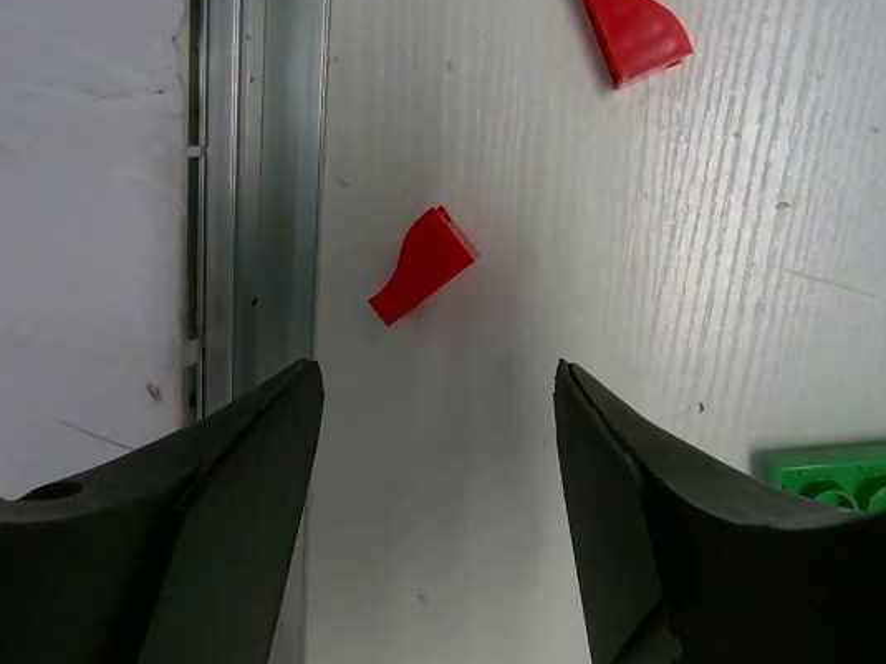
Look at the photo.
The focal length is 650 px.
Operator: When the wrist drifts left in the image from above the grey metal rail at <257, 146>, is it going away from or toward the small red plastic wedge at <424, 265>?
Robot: Away from.
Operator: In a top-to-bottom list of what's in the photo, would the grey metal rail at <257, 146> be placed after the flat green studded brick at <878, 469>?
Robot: No.
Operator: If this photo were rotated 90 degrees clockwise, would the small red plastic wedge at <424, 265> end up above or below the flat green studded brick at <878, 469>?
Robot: Above.
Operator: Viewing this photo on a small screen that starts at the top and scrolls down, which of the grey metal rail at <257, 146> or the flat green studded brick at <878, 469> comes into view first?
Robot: The grey metal rail.
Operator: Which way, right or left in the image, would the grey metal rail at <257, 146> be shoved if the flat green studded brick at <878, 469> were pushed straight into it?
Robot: Left.
